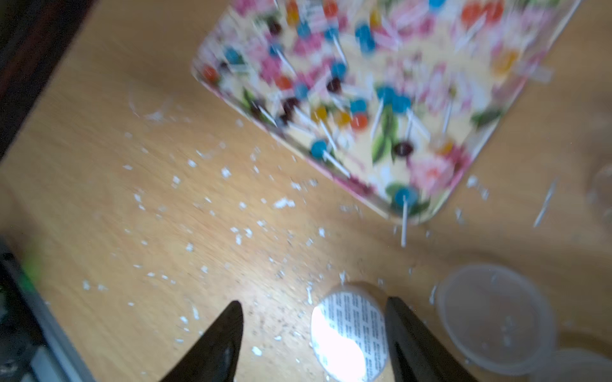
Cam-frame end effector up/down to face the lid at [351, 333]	Down.
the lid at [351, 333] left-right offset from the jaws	Right by 28 millimeters.
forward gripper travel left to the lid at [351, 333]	28 millimeters.
